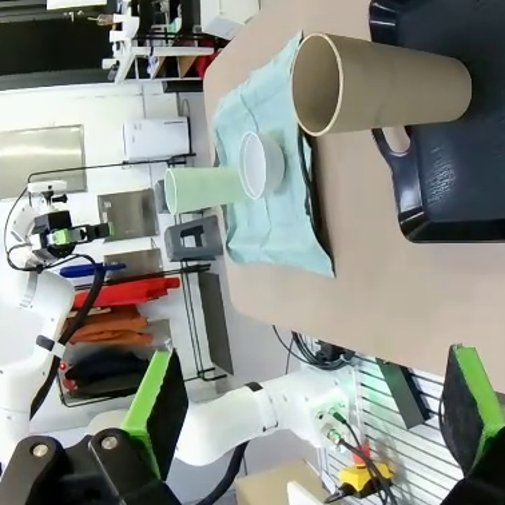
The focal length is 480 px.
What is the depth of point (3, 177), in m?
3.562
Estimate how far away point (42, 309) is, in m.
0.834
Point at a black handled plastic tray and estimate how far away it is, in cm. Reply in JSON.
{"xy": [494, 174], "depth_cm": 43.6}
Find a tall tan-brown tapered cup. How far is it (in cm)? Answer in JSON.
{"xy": [352, 86], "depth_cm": 36.0}
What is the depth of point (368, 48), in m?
0.372
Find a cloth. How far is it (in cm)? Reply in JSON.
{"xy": [269, 230], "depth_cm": 87.9}
